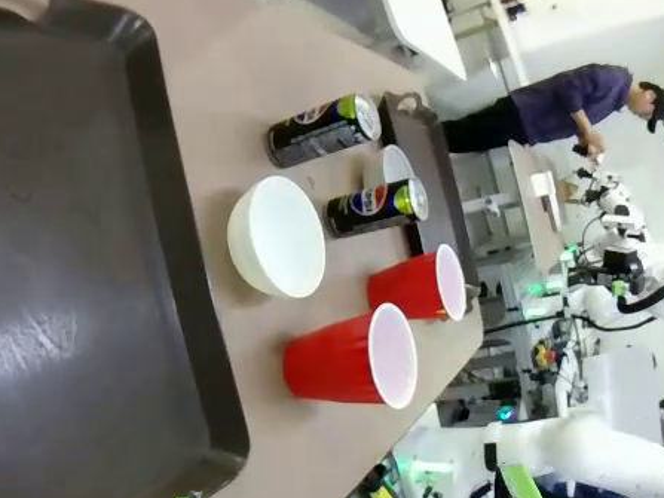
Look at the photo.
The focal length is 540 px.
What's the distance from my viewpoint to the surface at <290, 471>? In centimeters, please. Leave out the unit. 48.3
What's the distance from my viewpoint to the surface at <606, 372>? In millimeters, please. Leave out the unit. 2627
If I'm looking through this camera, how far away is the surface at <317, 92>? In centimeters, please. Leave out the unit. 69.1
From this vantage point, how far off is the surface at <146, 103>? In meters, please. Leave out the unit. 0.407
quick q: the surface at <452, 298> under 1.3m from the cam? yes
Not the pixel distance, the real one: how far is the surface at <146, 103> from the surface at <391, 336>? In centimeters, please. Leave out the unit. 30.2
